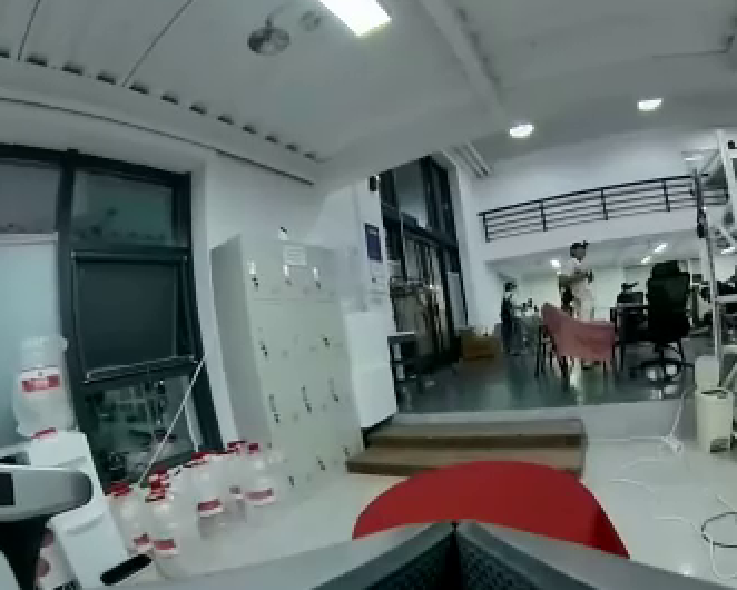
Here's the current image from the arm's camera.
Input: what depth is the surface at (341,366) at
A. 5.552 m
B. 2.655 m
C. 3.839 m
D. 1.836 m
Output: B
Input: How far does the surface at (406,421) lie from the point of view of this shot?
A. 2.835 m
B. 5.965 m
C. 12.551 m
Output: A
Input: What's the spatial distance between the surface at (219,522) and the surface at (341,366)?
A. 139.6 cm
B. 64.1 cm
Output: A
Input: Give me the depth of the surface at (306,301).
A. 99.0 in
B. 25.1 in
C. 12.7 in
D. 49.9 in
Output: A
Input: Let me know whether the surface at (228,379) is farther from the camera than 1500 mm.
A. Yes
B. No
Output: A
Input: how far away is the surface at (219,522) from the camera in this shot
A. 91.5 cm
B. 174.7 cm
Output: B
